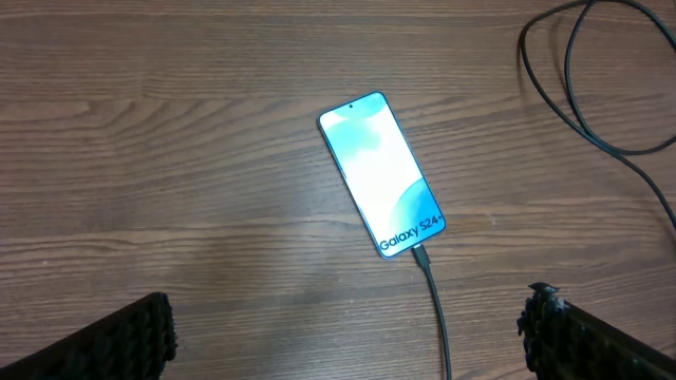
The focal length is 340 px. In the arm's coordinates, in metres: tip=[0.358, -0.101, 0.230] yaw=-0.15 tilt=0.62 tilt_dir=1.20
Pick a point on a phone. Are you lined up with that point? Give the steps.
Phone: pixel (382, 173)
Where the gripper would land if lowered vertically: (298, 263)
Gap right in the image ~ 0.081 m
Gap up in the image ~ 0.087 m
Image right, in the arm's axes = (cos(yaw), sin(yaw)) = (cos(-0.15), sin(-0.15)) = (0.989, -0.149)
Image up, in the arm's axes = (-sin(yaw), cos(yaw)) = (0.149, 0.989)
Move = gap right * image right + gap up * image up = 0.081 * (0.989, -0.149) + 0.087 * (0.149, 0.989) = (0.093, 0.074) m
Target = tip + move = (0.358, -0.101) + (0.093, 0.074) = (0.451, -0.027) m
Length of the move = sqrt(0.093**2 + 0.074**2) = 0.119 m
Lined up (within 0.02 m)? 0.119 >= 0.02, so no
